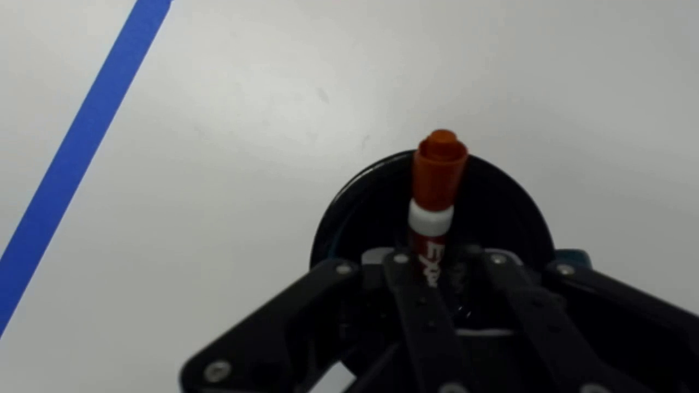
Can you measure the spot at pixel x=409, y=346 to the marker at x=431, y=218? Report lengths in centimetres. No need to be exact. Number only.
7
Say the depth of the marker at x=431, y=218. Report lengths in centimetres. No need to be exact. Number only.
15
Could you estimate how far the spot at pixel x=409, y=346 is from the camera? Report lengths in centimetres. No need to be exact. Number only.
8
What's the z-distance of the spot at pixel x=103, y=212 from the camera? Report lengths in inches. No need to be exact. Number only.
10
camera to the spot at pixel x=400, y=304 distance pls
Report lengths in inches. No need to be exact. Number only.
4
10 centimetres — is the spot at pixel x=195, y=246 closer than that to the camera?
no
